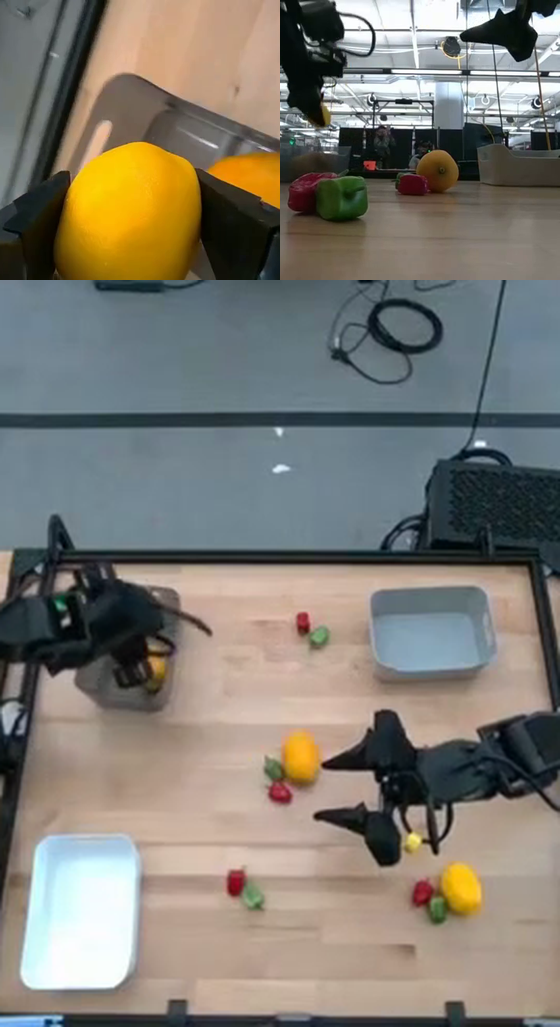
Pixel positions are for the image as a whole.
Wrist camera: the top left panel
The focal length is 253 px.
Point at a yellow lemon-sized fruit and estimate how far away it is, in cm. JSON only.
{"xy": [125, 210], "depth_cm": 7.7}
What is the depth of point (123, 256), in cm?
7.3
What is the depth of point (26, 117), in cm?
173.6
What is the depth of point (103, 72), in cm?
28.4
